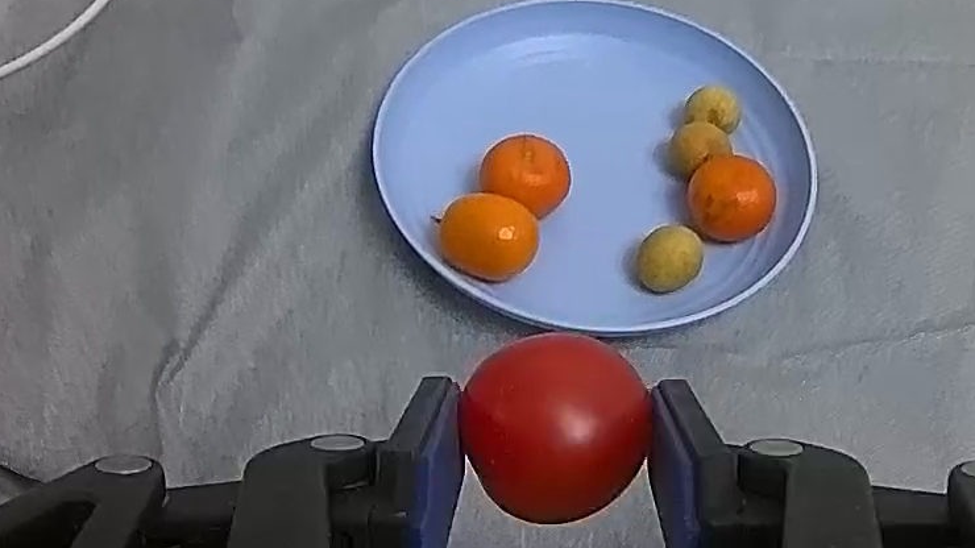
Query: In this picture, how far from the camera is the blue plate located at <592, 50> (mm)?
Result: Estimated at 494 millimeters.
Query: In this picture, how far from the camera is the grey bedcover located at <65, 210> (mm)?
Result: Estimated at 333 millimeters.
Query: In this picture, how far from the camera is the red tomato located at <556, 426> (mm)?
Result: Estimated at 135 millimeters.
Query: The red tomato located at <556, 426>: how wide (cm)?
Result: Around 2.8 centimeters, I'd say.
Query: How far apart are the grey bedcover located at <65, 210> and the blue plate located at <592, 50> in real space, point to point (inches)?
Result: Looks like 10.5 inches.
